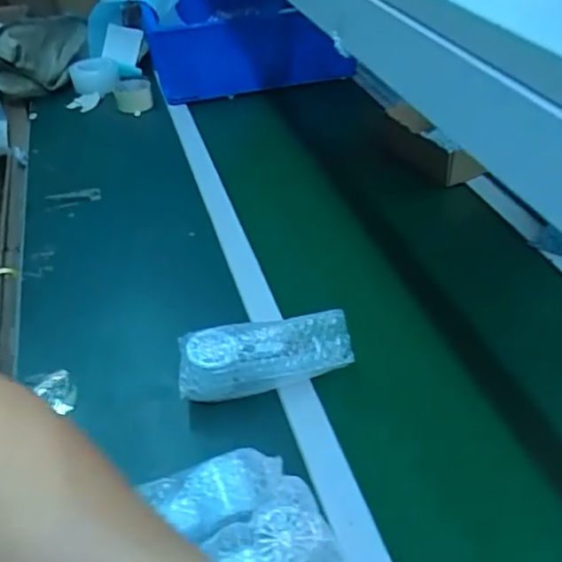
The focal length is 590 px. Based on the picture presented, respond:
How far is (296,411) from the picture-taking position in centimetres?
66.4

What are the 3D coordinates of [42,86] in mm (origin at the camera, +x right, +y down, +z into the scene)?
(-528, -430, 1303)

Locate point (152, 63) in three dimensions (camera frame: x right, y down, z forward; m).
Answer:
(-0.300, -0.509, 1.380)

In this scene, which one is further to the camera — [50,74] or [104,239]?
[50,74]

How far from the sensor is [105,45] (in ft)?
4.493

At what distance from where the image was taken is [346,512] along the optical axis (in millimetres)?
588

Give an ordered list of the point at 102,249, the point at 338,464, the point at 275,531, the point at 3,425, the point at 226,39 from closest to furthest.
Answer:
the point at 3,425, the point at 275,531, the point at 338,464, the point at 102,249, the point at 226,39

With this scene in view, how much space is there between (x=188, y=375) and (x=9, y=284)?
0.423m

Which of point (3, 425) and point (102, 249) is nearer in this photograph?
point (3, 425)

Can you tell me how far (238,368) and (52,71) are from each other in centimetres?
97.4

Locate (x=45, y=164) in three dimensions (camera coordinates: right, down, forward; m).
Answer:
(-0.474, -0.235, 1.187)

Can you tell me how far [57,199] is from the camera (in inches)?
40.42

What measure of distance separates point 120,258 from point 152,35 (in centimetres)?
63.1

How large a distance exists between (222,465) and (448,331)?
567 millimetres

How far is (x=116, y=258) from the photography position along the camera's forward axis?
99.1 centimetres

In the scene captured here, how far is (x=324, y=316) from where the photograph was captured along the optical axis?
67.3 cm

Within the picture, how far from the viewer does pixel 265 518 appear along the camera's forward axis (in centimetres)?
50.5

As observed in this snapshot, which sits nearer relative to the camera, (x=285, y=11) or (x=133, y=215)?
(x=133, y=215)

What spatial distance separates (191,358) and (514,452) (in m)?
0.417

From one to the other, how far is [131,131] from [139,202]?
0.324 meters

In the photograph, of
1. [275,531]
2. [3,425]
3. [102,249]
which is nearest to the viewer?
[3,425]

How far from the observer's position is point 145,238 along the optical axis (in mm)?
984

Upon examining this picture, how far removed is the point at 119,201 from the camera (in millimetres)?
1033
